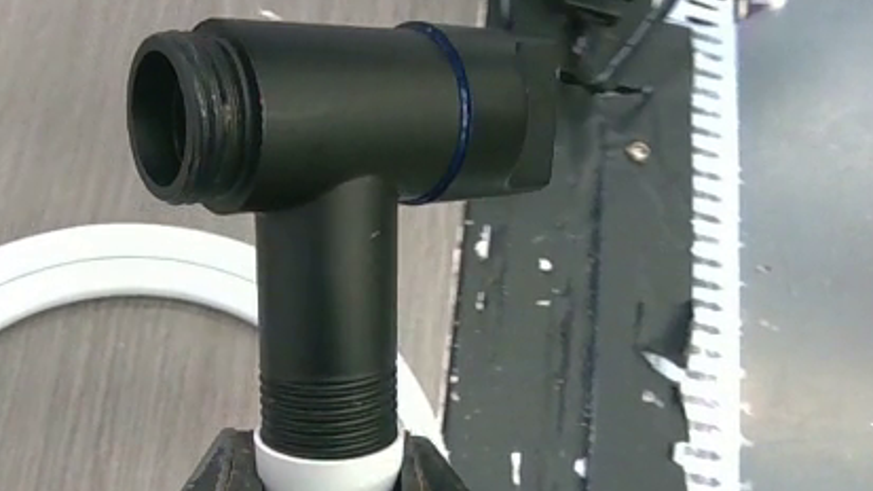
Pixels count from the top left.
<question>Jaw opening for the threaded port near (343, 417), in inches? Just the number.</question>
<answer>0.4</answer>
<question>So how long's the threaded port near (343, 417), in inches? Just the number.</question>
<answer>0.8</answer>
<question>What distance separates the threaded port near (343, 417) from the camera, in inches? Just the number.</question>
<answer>4.5</answer>
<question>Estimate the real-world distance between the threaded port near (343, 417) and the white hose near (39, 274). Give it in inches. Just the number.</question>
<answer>8.6</answer>
